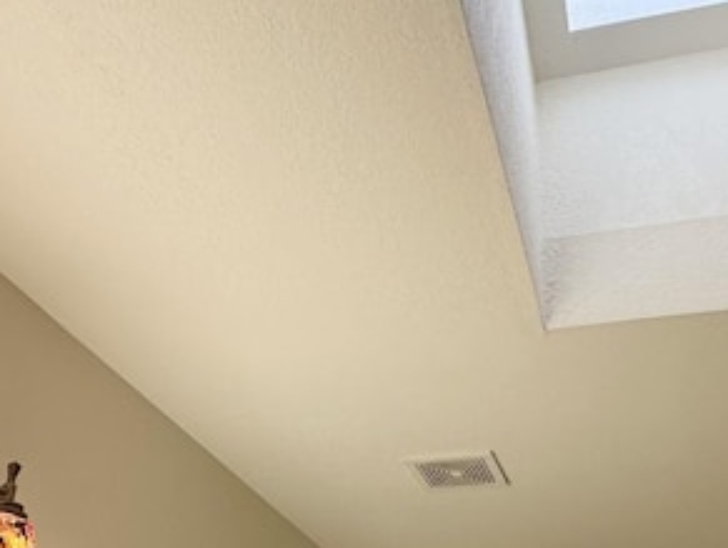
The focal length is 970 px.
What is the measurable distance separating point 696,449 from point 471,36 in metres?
1.26

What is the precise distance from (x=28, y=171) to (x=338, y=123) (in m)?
0.44

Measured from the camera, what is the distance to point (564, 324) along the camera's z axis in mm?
1647

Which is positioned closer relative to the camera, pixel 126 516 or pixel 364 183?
pixel 364 183

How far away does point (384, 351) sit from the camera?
1.76m

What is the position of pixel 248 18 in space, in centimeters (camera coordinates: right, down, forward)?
(-13, -28, 112)

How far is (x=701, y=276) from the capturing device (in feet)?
5.26

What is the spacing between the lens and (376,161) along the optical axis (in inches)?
51.5

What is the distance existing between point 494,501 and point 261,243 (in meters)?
1.18

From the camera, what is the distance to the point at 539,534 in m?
2.57

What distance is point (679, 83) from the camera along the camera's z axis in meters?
1.84

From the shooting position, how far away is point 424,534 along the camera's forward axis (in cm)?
261

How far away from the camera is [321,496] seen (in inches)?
94.3

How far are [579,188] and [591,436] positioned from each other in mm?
562

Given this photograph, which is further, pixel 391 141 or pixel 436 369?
pixel 436 369

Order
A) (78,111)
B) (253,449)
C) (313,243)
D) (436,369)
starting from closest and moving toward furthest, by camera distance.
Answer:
(78,111), (313,243), (436,369), (253,449)

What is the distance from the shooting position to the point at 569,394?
73.0 inches

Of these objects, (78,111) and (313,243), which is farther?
(313,243)

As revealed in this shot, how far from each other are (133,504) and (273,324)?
492mm

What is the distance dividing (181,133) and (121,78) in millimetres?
111

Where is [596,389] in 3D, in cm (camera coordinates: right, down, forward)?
(45, 22, 183)

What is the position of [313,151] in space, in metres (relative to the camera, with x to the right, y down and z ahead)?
(-0.06, -0.16, 1.30)

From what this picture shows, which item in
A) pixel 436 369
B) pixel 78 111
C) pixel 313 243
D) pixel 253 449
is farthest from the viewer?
pixel 253 449
